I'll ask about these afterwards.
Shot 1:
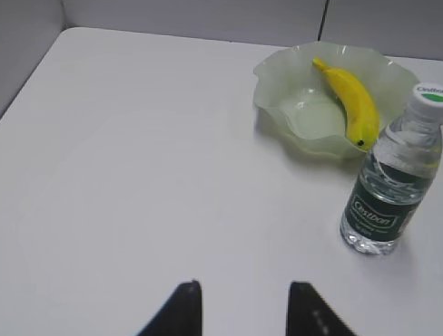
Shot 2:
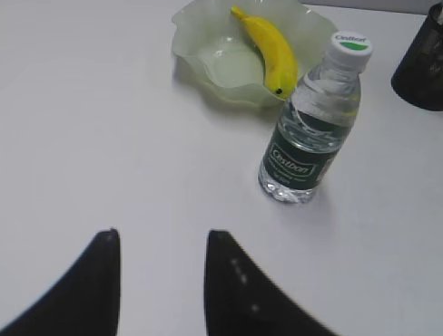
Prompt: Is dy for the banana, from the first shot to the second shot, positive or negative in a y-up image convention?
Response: positive

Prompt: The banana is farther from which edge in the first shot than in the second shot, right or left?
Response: left

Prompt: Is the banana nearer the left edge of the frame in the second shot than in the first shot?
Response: yes

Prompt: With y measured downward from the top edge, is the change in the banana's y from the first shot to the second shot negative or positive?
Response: negative

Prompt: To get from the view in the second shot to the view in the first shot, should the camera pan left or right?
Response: left

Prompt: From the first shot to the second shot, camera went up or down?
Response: down

